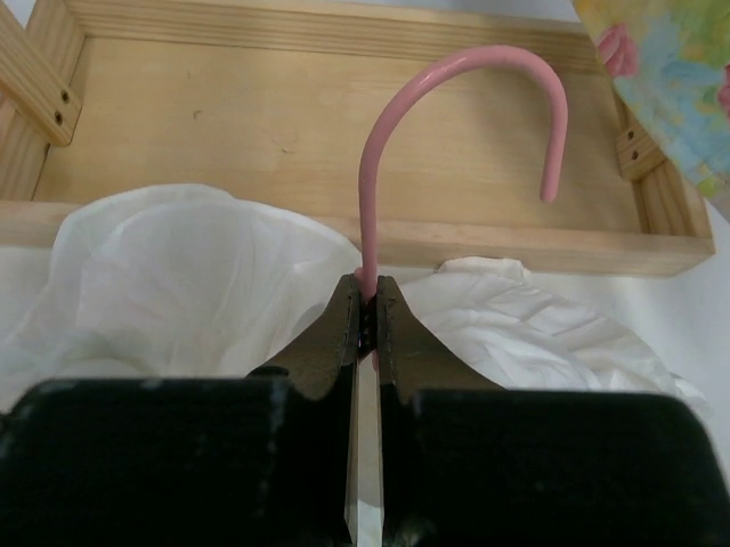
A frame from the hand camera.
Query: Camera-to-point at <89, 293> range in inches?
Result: Around 11.3 inches
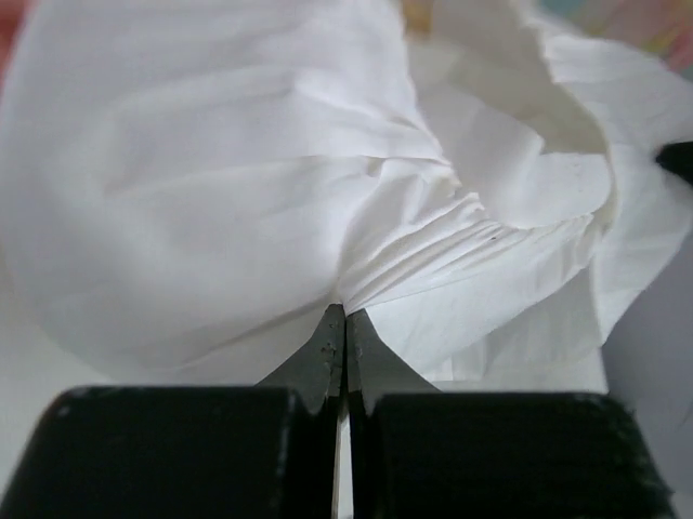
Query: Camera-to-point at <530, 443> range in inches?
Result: Around 1.2 inches
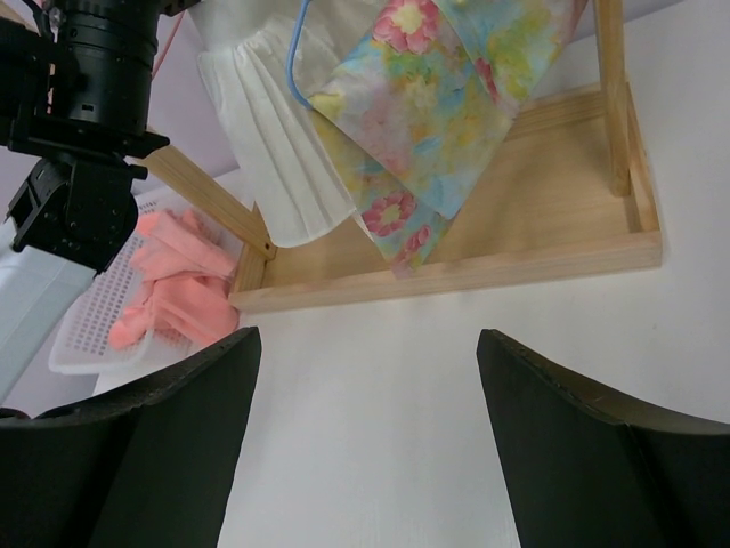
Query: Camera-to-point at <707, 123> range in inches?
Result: Around 18.5 inches
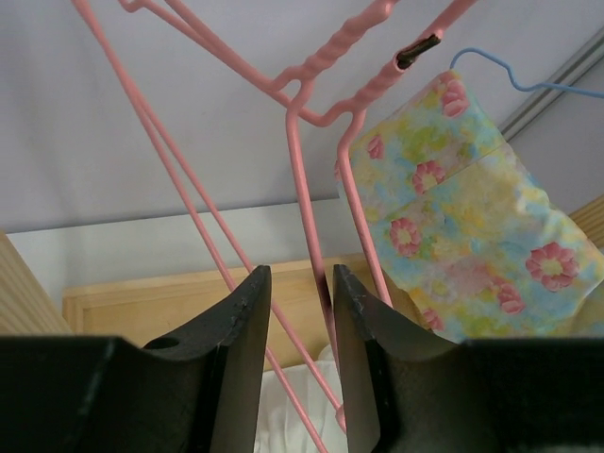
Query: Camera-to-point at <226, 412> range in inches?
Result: Around 2.4 inches
